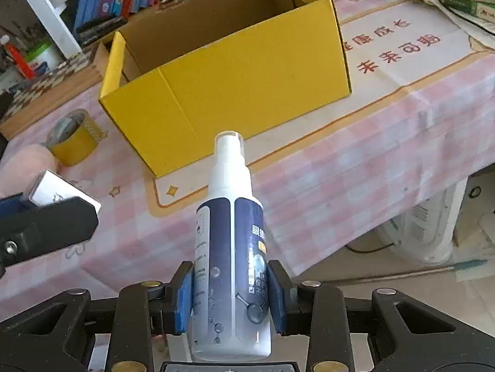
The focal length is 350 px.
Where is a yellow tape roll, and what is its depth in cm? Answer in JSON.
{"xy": [75, 139], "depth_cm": 45.3}
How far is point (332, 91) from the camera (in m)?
0.35
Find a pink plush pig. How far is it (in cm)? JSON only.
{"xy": [22, 164], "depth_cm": 40.7}
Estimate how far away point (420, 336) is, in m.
0.06
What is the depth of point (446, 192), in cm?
62.8
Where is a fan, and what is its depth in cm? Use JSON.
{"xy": [427, 221], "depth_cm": 74.2}
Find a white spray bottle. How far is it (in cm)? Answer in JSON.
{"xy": [230, 263], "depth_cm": 12.7}
